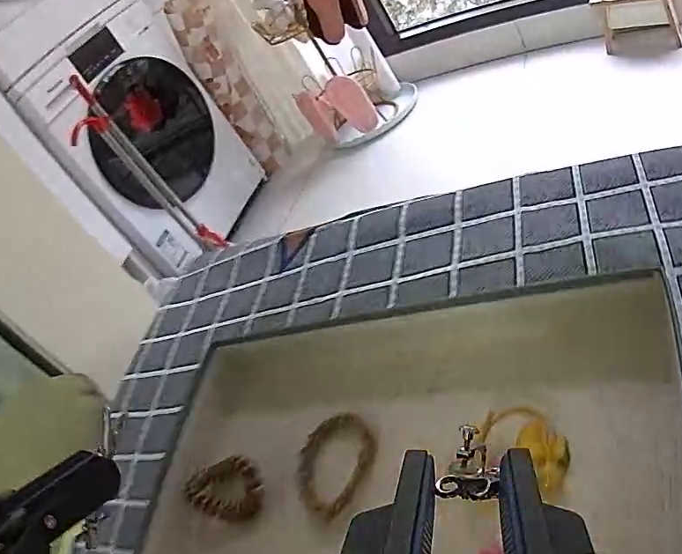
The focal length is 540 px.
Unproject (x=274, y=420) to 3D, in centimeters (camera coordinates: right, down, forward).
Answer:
(-4.4, 8.8, 33.1)

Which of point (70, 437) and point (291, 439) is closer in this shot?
point (291, 439)

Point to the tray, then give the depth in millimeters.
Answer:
[264,348], 348 millimeters

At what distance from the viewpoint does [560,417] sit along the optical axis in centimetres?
23.1

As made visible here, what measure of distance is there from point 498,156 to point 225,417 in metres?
1.21

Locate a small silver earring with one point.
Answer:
[465, 480]

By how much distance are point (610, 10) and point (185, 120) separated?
1.41 meters

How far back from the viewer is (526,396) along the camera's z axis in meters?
0.25

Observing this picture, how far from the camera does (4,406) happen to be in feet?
2.56

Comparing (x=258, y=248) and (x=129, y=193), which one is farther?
(x=129, y=193)

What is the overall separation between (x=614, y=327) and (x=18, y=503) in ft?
0.90

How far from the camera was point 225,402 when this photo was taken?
0.36 metres

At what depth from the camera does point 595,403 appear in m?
0.23

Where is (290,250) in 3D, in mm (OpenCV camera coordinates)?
(-43, -23, 461)

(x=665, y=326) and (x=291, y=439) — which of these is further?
(x=291, y=439)

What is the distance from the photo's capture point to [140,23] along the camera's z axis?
5.103ft

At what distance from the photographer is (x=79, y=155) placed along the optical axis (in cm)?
136.4

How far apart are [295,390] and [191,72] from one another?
1.68 m

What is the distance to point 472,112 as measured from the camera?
5.274ft
